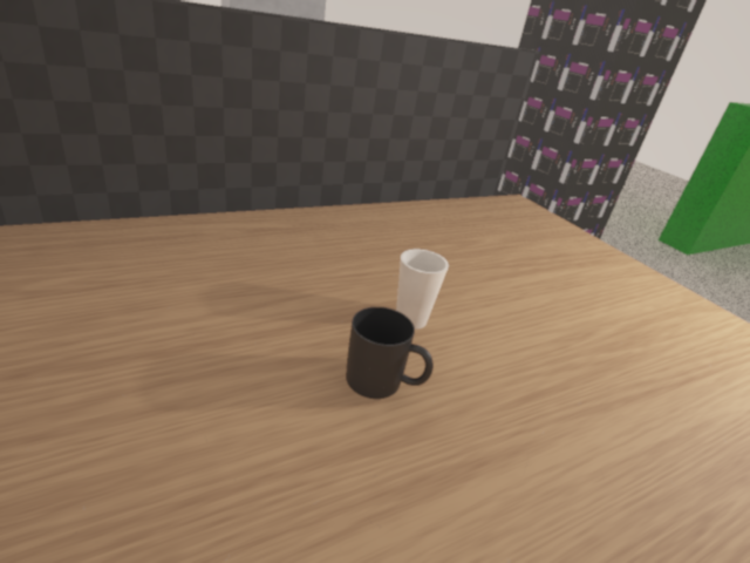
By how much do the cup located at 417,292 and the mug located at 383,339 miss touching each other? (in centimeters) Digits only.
8
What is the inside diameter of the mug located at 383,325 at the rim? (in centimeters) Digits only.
7
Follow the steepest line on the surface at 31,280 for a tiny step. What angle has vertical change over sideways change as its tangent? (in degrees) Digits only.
0
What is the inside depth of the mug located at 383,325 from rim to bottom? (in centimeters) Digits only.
8
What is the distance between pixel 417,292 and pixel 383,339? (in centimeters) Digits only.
9
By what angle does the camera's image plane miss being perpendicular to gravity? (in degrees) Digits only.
59
